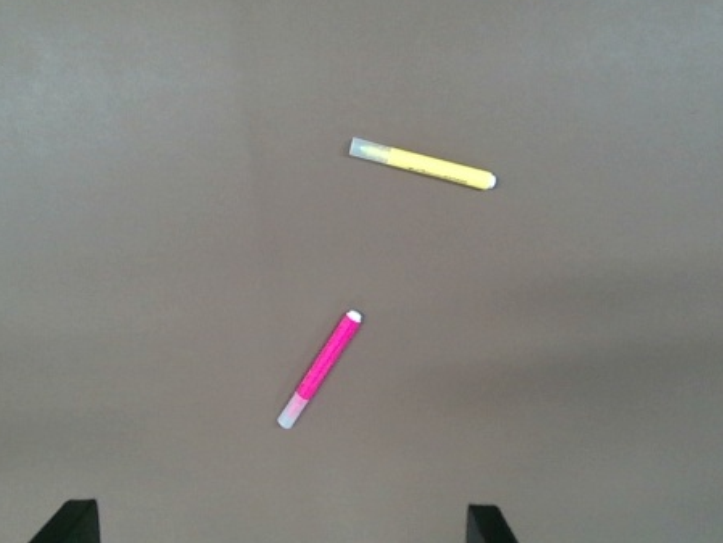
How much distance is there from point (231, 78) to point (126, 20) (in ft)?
0.334

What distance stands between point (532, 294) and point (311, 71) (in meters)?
0.288

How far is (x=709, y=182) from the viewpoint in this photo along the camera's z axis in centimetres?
58.4

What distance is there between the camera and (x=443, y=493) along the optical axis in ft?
2.084

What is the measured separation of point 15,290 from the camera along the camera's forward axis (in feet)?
1.889

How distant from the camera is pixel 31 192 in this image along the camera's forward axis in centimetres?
55.9

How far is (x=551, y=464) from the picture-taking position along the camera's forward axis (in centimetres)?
63.3

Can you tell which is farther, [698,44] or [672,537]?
[672,537]

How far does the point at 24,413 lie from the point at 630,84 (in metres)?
0.651

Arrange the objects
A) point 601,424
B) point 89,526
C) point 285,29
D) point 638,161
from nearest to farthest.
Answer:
point 89,526 → point 285,29 → point 638,161 → point 601,424

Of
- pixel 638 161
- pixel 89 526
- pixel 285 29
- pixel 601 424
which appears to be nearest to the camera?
pixel 89 526

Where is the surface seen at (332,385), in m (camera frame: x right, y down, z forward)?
(-0.029, 0.112, 0.608)

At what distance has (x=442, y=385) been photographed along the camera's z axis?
0.612 metres

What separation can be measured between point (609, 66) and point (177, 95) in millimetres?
381

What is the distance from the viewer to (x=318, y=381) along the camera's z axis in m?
0.601

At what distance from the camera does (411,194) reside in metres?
0.575

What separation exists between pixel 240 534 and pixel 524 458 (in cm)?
30.2

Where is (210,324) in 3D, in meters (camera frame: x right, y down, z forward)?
(-0.146, 0.051, 0.591)

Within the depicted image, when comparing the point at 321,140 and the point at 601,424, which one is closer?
the point at 321,140

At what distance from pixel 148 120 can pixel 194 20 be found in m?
0.095

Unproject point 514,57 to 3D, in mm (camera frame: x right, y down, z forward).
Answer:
(133, -187, 556)

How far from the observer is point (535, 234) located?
0.586m

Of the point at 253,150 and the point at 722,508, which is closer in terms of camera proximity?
the point at 253,150
